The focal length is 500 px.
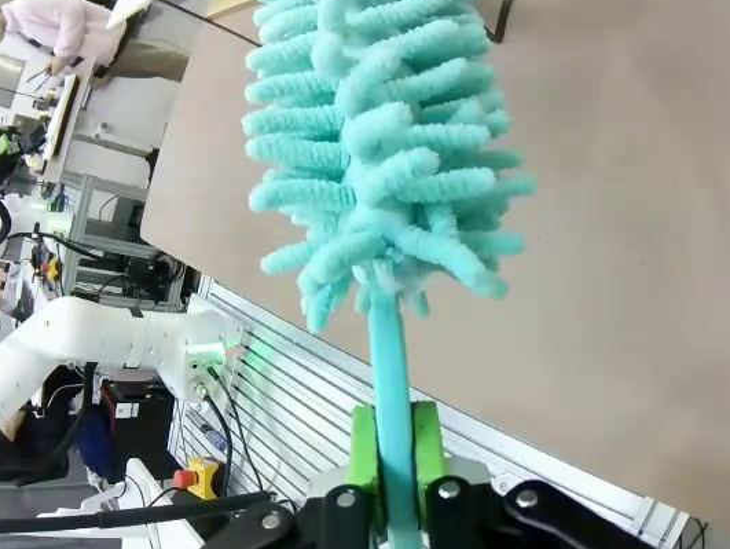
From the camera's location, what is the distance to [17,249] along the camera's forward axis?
2508 millimetres

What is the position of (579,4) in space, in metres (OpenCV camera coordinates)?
(0.219, -0.281, 0.427)

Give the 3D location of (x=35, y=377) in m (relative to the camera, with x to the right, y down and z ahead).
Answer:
(-0.577, 0.175, 0.718)

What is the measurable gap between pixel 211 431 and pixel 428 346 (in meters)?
0.69

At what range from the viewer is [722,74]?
0.33 metres

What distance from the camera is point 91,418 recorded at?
2.10 m

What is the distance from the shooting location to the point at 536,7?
0.46m

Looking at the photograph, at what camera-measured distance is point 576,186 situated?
1.375ft

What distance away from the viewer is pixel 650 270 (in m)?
0.36

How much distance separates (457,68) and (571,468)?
522mm

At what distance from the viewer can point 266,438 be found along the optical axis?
2.914 ft

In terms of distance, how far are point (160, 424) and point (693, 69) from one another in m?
2.45

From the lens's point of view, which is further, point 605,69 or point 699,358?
point 605,69

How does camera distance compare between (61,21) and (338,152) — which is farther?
(61,21)

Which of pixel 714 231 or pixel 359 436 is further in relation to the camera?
pixel 714 231

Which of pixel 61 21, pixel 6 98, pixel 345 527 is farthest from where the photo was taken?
pixel 6 98

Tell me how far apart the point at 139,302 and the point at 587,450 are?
99.18 inches

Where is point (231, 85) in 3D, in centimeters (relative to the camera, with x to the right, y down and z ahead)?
(-25.2, -35.3, 86.4)

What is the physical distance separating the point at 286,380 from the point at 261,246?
271 millimetres

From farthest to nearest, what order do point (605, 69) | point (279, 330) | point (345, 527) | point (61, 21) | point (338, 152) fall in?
point (61, 21)
point (279, 330)
point (605, 69)
point (338, 152)
point (345, 527)

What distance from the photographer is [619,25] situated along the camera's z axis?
397 millimetres

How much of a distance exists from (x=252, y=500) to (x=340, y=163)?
685mm

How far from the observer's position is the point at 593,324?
39.5cm
